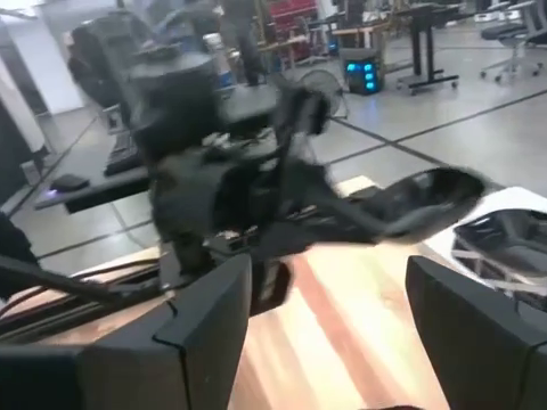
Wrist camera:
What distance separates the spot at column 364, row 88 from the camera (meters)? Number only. 4.744
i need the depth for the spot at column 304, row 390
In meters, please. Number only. 0.418
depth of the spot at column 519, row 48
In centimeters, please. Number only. 415.6
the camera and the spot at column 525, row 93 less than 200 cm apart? no
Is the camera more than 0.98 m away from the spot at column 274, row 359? no
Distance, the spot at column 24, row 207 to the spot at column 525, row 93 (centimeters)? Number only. 520.2
